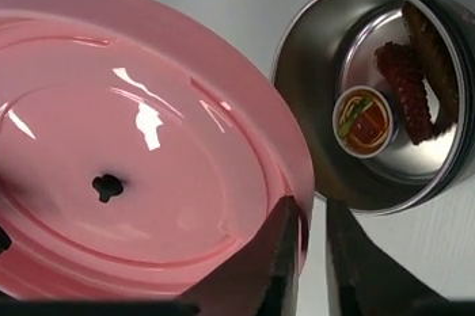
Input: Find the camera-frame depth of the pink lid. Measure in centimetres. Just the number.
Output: 14.7
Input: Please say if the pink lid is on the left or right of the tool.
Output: left
